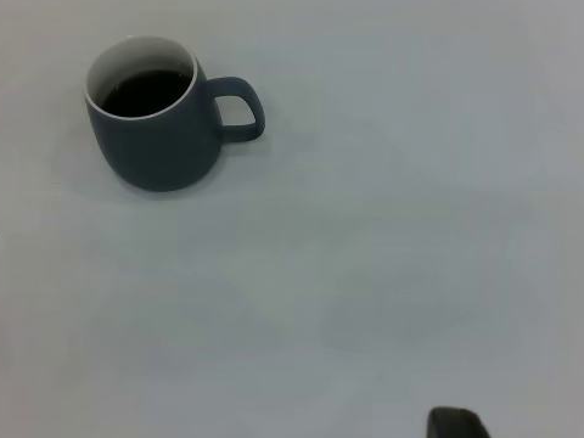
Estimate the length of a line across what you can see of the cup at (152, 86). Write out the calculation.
True size ~ 11.3 cm
Opposite edges: (120, 42), (211, 168)
Size in the image = sqrt((211 - 120)**2 + (168 - 42)**2) = 155 px
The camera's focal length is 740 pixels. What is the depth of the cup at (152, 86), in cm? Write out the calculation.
Depth = focal length * true size / size in the image = 740 * 11.3 / 155 = 53.9 cm
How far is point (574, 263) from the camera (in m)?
0.530
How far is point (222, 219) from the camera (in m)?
0.557
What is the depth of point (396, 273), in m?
0.531
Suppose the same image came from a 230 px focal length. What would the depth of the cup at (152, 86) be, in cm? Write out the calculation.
Depth = focal length * true size / size in the image = 230 * 11.3 / 155 = 16.8 cm
